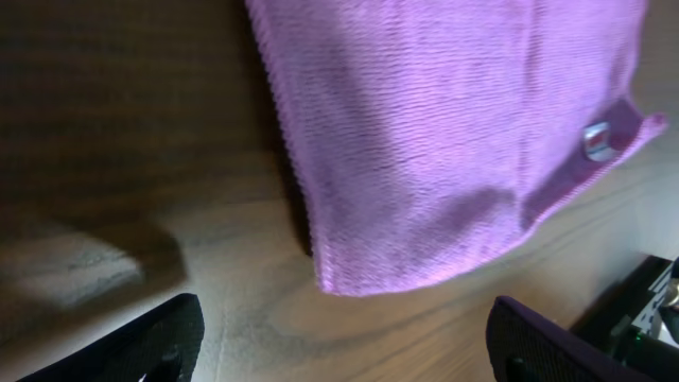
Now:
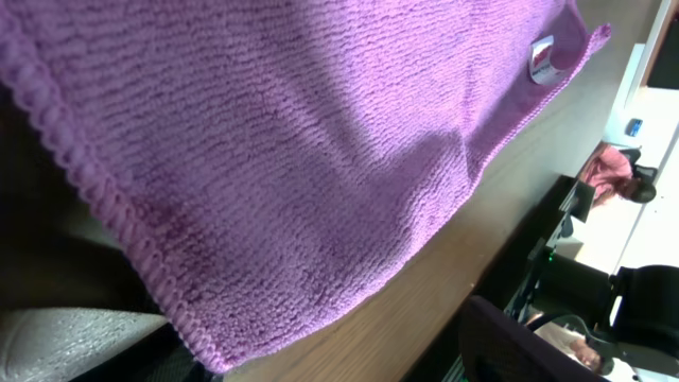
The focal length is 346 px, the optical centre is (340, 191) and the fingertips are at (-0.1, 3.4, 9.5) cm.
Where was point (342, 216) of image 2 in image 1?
[417, 225]
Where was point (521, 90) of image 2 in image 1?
[576, 165]
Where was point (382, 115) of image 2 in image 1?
[450, 164]
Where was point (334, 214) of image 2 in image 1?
[413, 222]
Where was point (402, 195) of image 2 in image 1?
[461, 222]
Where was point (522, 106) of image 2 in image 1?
[576, 177]
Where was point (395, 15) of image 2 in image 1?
[461, 98]
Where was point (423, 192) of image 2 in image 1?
[478, 224]
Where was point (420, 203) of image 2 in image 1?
[475, 230]
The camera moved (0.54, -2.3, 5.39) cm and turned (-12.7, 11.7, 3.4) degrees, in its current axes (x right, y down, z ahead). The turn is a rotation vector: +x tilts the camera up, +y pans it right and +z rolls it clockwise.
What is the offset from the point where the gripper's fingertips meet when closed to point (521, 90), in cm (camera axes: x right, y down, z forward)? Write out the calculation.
Same point in image 1: (576, 165)
Lens distortion: small
With the camera's turn undone = (576, 165) rotated by (12.7, -11.7, -3.4) degrees = (488, 81)
Parallax in x = 488 - 521 = -33 px
Pixels from centre = 488 - 340 = 148 px
Depth = (focal length * move right - pixels from centre * move ahead) / parallax = (346 * 0.54 - 148 * 5.39) / (-33) = (186.84 - 797.72) / (-33) = -610.88 / (-33) = 18.5 cm
Right of the camera ~ 9.8 cm
Down from the camera ~ -5.5 cm
From the fingertips = (right, down, depth) - fingertips = (9.8, -5.5, 18.5) - (-0.1, 3.4, 9.5) = (9.9, -8.9, 9.0) cm
Between the fingers? no
